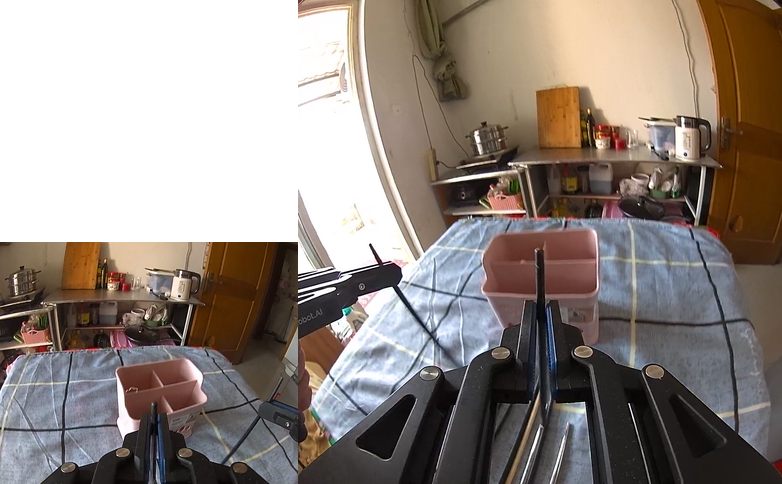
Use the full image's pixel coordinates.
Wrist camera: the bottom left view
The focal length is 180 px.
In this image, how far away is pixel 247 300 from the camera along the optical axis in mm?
1482

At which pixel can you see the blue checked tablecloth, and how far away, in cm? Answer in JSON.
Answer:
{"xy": [47, 418], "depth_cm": 33.6}

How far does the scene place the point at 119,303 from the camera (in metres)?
1.540

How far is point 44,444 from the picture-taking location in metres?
0.281

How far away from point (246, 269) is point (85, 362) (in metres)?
1.581

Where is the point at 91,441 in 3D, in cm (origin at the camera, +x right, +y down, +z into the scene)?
(-11.6, 15.5, 31.3)

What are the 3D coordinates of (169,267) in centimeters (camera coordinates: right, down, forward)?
(18.5, -90.4, 149.4)

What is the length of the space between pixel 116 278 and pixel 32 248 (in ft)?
2.840

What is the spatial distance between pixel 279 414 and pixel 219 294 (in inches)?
58.94

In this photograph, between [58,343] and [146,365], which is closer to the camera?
[146,365]

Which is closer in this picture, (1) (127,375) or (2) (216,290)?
(1) (127,375)

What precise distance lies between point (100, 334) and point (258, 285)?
165.1 centimetres

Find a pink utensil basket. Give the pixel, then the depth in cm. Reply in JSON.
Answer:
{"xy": [160, 390], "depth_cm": 29.7}

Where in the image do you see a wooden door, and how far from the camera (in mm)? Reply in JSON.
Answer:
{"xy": [237, 286], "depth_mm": 1369}

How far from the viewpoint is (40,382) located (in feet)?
1.406

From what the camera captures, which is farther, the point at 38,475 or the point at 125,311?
the point at 125,311

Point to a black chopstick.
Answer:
(154, 411)

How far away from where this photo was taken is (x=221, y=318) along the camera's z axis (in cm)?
154.5

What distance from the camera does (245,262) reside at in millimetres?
1229

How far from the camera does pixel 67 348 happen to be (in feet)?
4.544

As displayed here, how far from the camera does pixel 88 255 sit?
121.4 centimetres
